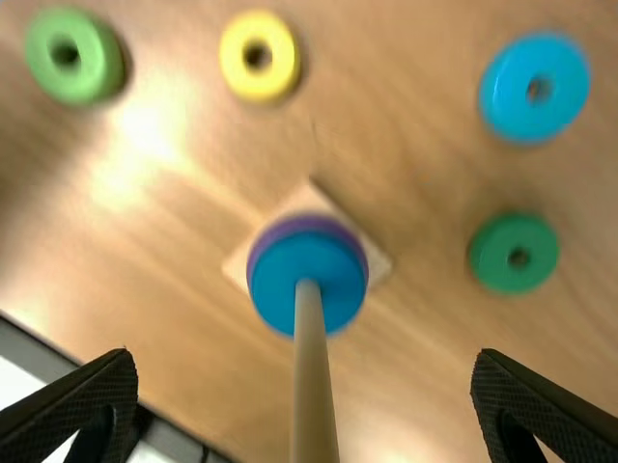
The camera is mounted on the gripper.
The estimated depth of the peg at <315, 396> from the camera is 124 millimetres.
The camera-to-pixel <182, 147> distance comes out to 250 millimetres.
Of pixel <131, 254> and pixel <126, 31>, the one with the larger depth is pixel <131, 254>.
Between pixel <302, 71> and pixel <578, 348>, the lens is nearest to pixel <302, 71>.
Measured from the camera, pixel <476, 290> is 279 millimetres away.
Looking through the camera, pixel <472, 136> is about 248 millimetres away.
